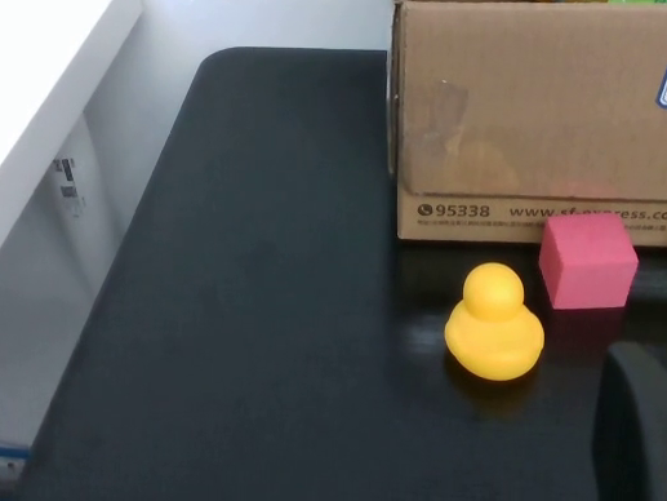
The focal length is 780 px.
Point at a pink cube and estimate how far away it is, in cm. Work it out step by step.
Location: (588, 261)
Opposite edges: (539, 263), (637, 259)
Span in the image = √((637 − 539)² + (263 − 259)²) = 98 px
Physical span ≈ 5.0 cm
Distance from the camera = focal length × physical span / span in the image = 780 × 5.0 / 98 = 39.8 cm
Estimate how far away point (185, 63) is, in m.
0.642
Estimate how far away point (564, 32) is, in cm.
34.2
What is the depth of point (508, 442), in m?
0.343
